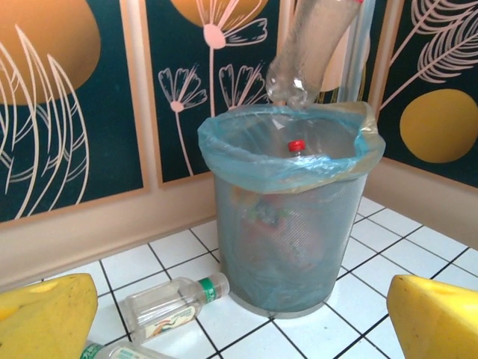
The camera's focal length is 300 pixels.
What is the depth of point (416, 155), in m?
0.771
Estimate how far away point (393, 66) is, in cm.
77.0
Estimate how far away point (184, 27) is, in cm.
55.9
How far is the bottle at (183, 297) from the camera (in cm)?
45.4
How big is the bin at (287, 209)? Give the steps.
Real size ≈ 35.5 cm
Opposite edges: (285, 106), (320, 306)
Size in pixels = √((320 − 285)² + (306 − 106)²) = 203 px
